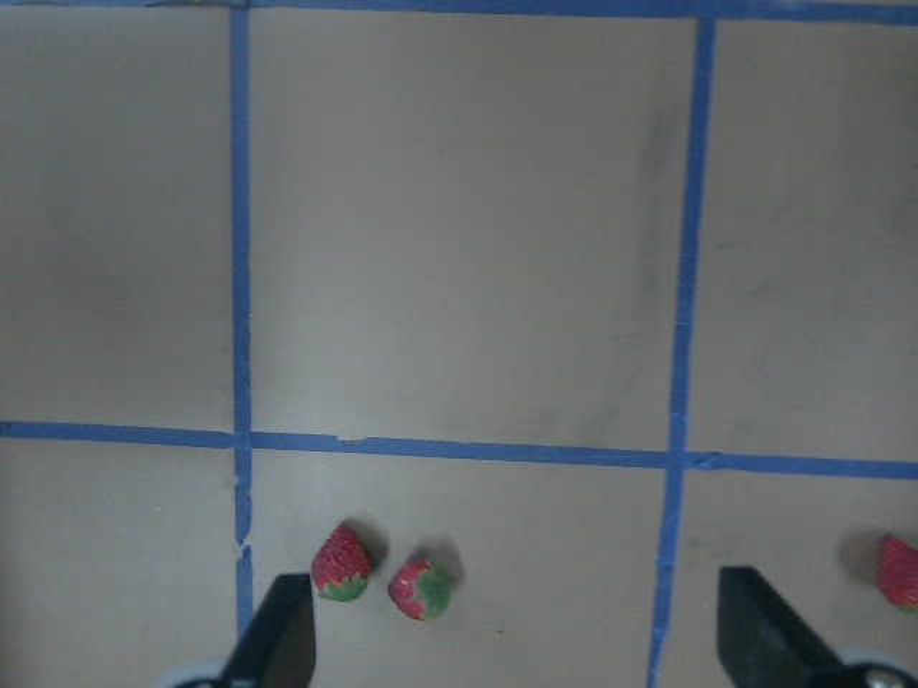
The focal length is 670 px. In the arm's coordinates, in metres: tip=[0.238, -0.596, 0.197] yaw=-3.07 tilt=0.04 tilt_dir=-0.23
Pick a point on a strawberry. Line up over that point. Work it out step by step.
Strawberry: pixel (342, 562)
Where the gripper would land: (503, 414)
Gap right in the picture ~ -0.089 m
Gap up in the picture ~ -0.075 m
Picture right, in the arm's axes = (cos(yaw), sin(yaw)) = (cos(-3.07), sin(-3.07)) = (-0.997, -0.072)
Picture up, in the arm's axes = (-sin(yaw), cos(yaw)) = (0.072, -0.997)
Move = gap right * picture right + gap up * picture up = -0.089 * (-0.997, -0.072) + (-0.075) * (0.072, -0.997) = (0.083, 0.081) m
New position = tip + move = (0.238, -0.596) + (0.083, 0.081) = (0.321, -0.515) m
Distance to move = sqrt(0.083**2 + 0.081**2) = 0.116 m
Lined up before moving (within 0.02 m)? 0.116 >= 0.02, so no
